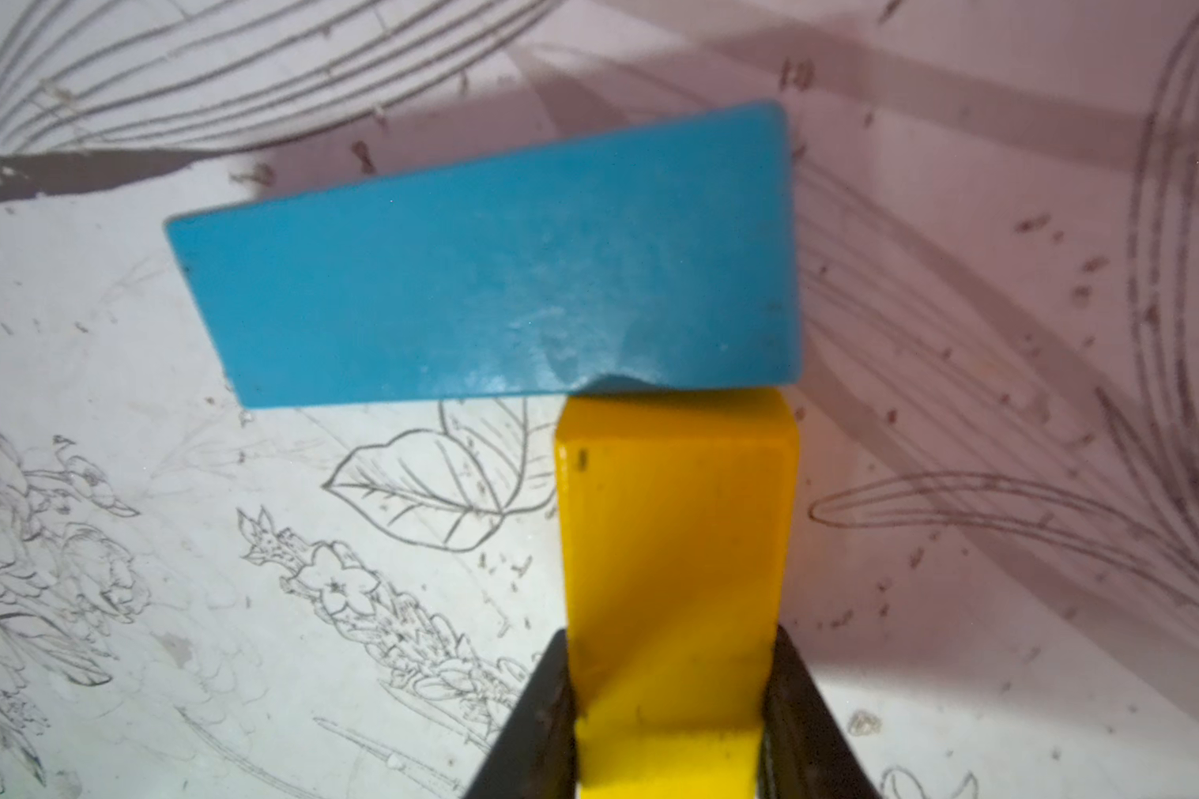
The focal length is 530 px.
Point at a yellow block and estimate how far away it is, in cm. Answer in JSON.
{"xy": [677, 469], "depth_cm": 6.7}
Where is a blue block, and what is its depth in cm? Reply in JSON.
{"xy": [609, 307], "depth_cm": 6.6}
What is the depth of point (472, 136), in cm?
8.0
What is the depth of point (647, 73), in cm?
7.2
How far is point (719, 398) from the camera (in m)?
0.07
